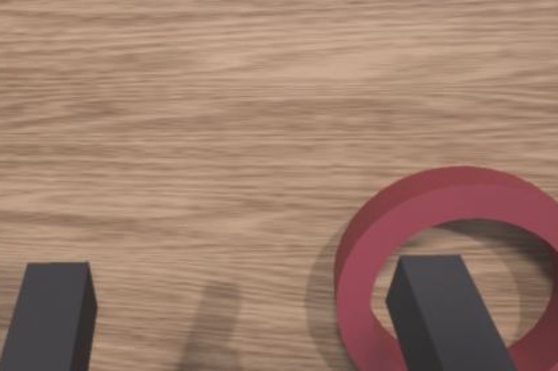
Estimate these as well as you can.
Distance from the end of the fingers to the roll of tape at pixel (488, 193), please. Roughly 5 in.
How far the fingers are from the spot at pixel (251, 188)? 5 in from the fingertips.
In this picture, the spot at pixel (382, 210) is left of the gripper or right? I'd say right.
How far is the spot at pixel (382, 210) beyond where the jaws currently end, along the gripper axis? Around 3 in to go.
